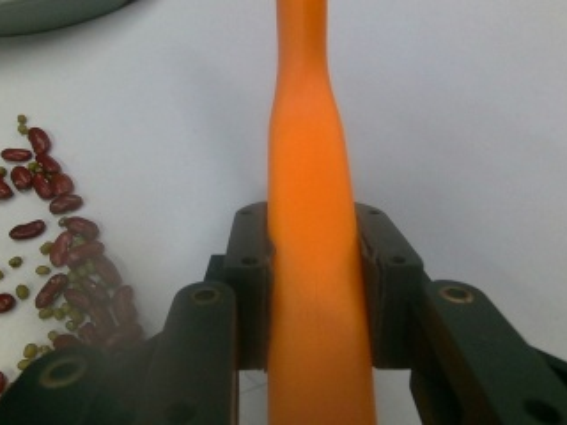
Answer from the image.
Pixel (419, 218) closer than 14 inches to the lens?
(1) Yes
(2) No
1
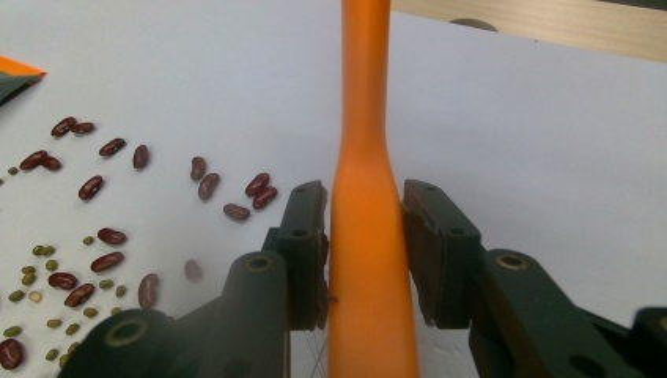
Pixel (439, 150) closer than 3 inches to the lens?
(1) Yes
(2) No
2
